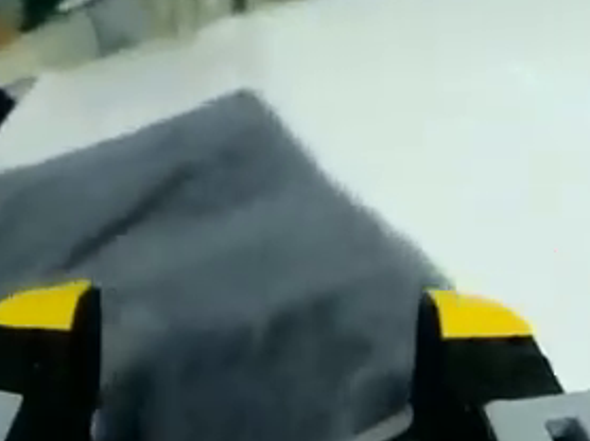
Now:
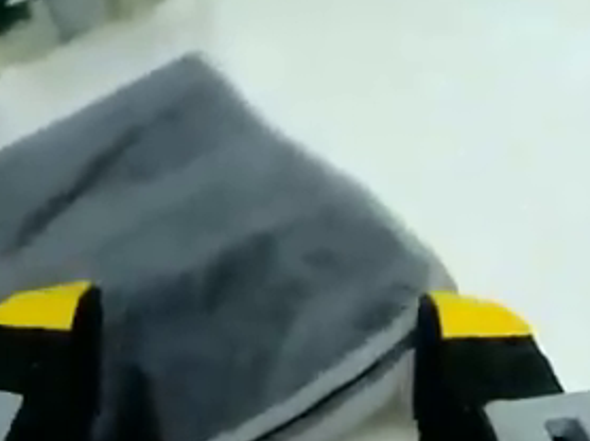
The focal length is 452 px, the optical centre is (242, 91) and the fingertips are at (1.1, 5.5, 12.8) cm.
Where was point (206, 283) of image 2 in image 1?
[265, 339]
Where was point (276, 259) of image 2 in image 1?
[332, 314]
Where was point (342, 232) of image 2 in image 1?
[396, 293]
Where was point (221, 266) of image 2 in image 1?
[279, 323]
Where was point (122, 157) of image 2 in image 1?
[176, 193]
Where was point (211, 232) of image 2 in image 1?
[267, 280]
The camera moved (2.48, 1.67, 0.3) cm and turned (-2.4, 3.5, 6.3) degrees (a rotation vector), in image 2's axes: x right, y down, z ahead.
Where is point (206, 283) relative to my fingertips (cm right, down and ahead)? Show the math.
Match in image 1: (265, 339)
Lens distortion: too large to triangulate
Depth by eye ≈ 17.9 cm
Right of the camera ≈ -1.5 cm
Down from the camera ≈ 8.1 cm
From the fingertips = (right, down, depth) − fingertips = (-1.5, 8.1, 17.9) − (1.1, 5.5, 12.8) = (-2.6, 2.6, 5.1) cm
If I closed now, would that point be between the fingertips? no
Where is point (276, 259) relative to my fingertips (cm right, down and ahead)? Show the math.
Match in image 1: (332, 314)
Lens distortion: too large to triangulate
Depth by eye ≈ 17.9 cm
Right of the camera ≈ 1.4 cm
Down from the camera ≈ 7.0 cm
From the fingertips = (right, down, depth) − fingertips = (1.4, 7.0, 17.9) − (1.1, 5.5, 12.8) = (0.3, 1.5, 5.1) cm
If I closed now, would that point be between the fingertips? no
